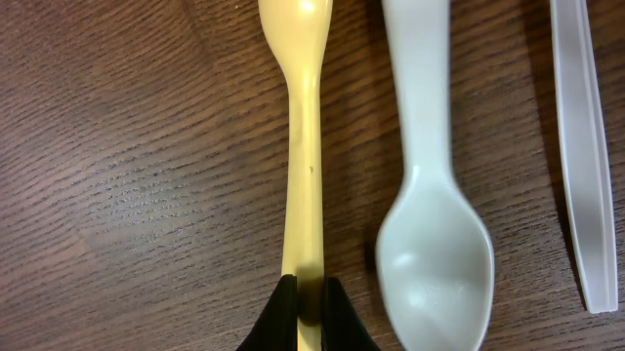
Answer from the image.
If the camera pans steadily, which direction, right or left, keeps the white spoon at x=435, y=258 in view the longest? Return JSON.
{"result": "right"}
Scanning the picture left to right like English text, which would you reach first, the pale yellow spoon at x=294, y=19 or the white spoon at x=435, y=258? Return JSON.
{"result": "the pale yellow spoon"}
